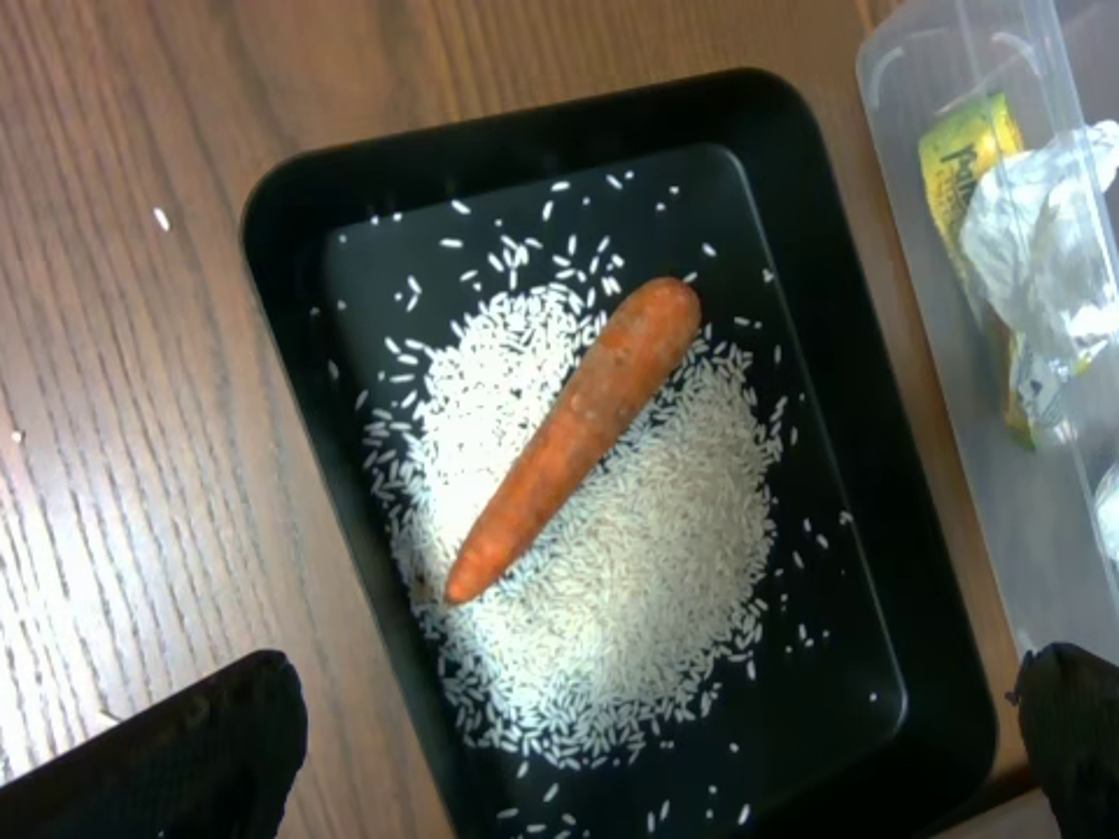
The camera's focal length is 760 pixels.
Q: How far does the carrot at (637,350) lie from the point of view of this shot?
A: 249 mm
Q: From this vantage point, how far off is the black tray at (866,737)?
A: 303 mm
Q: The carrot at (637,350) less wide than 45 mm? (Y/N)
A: Y
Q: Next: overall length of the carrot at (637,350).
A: 129 mm
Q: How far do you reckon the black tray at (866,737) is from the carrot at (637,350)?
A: 183 mm
